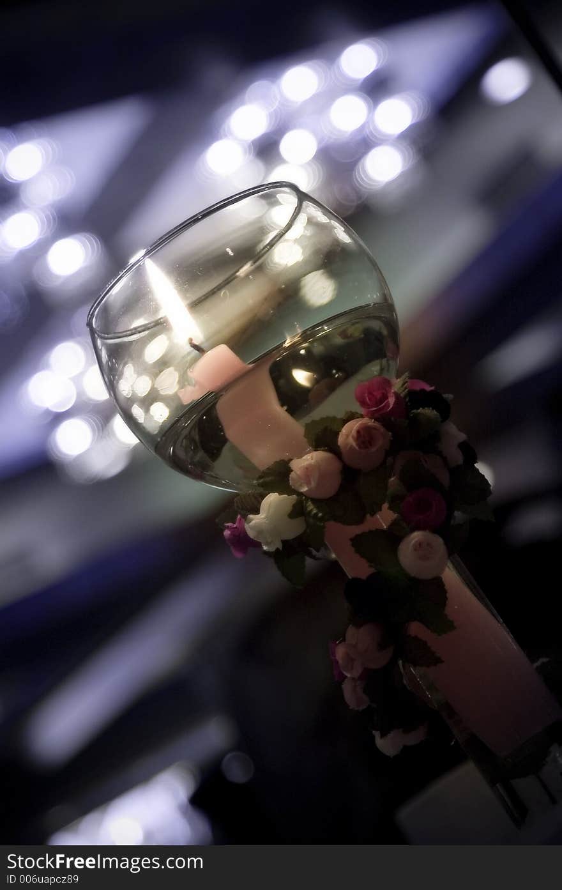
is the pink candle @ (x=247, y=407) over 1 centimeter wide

Yes.

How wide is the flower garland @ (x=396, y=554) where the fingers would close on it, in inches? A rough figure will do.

4 inches.

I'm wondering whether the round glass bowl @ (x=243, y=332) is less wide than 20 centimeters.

Yes.

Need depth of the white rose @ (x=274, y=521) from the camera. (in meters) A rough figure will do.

0.38 meters.

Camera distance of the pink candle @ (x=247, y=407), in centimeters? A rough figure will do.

38 centimeters.

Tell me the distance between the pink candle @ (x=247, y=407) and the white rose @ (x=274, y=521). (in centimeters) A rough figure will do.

4 centimeters.

